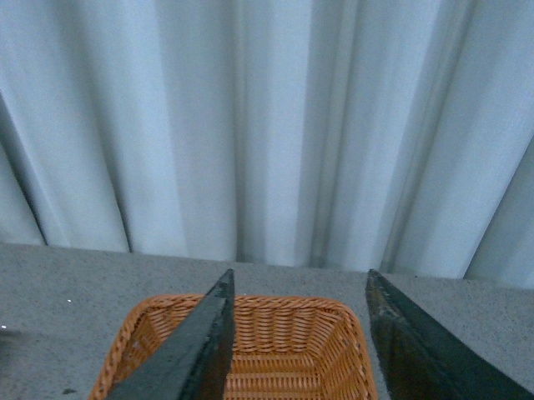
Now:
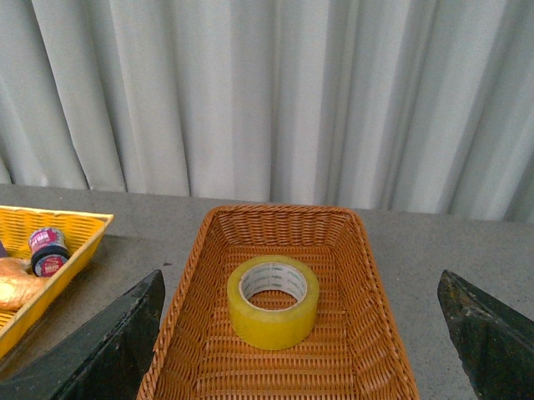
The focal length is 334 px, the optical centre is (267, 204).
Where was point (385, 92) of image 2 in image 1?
[397, 123]
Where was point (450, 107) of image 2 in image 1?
[489, 144]
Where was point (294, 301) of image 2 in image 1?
out of view
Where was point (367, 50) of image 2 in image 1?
[371, 61]
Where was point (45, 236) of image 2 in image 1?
out of view
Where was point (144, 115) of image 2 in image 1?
[45, 154]
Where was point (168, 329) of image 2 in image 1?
out of view
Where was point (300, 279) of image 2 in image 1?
out of view
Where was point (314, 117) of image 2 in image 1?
[292, 157]
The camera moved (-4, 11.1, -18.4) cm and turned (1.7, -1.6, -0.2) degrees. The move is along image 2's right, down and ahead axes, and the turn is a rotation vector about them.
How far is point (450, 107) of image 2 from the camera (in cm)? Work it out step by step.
Match in image 1: (489, 144)
Lens distortion: small
With the camera's turn undone = (489, 144) rotated by (-1.7, 1.6, 0.2) degrees = (502, 154)
Disparity in x = 502 - 450 = 52 px
Pixels from centre = 502 - 267 = 235 px
Depth = (focal length * move right - pixels from centre * move ahead) / disparity = (334 * (-4) - 235 * (-18.4)) / 52 = (-1336 - (-4324)) / 52 = 2988 / 52 = 57.5 cm
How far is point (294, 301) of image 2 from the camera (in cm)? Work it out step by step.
Match in image 1: out of view, so can't triangulate
Depth by eye ~ 45.4 cm
